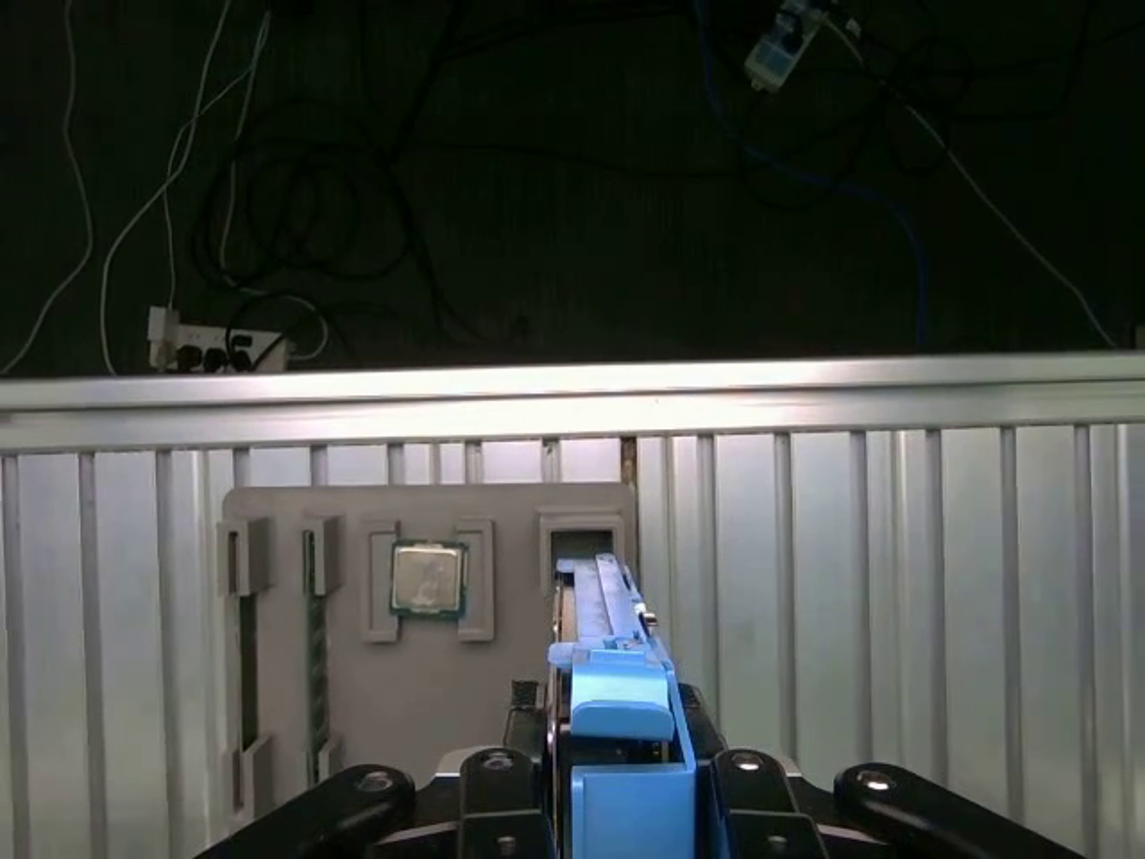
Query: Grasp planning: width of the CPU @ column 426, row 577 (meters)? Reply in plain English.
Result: Measured across, the CPU @ column 426, row 577 comes to 0.035 m.
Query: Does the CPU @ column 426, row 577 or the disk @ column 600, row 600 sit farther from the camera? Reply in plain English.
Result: Of the two, the CPU @ column 426, row 577 and the disk @ column 600, row 600, the farther is the CPU.
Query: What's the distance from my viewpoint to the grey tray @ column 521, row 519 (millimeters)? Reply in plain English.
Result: From where the picture was taken, the grey tray @ column 521, row 519 is about 353 mm away.
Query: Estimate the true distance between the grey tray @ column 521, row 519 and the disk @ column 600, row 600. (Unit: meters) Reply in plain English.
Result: The segment joining the grey tray @ column 521, row 519 and the disk @ column 600, row 600 has a length of 0.165 m.
